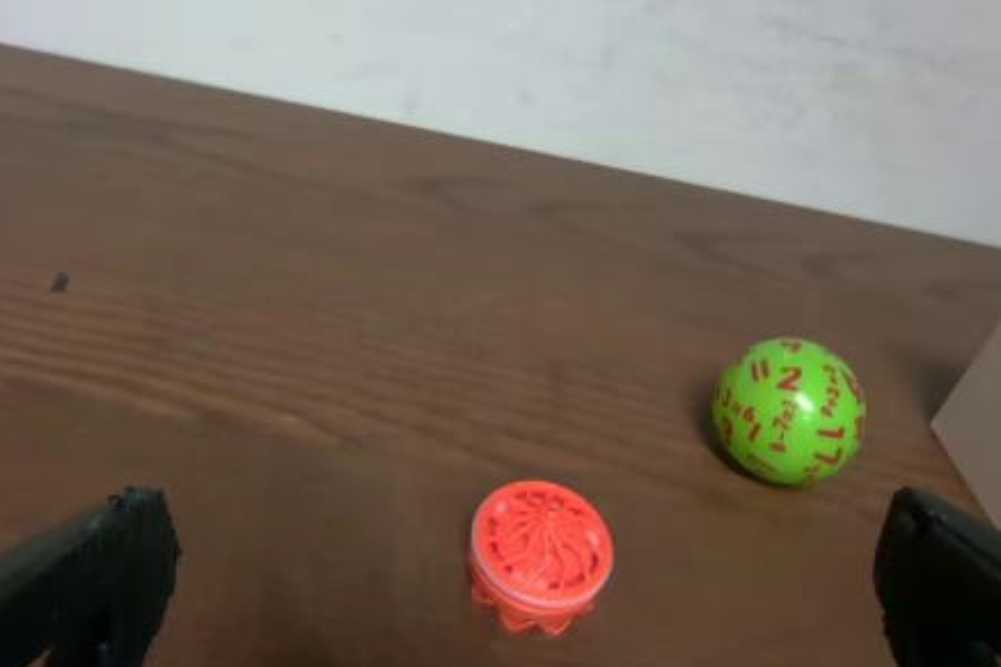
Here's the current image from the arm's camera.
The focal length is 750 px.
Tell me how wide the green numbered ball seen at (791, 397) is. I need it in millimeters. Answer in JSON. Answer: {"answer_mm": 64}
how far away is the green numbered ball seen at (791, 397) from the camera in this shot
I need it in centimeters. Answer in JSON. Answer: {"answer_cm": 31.6}
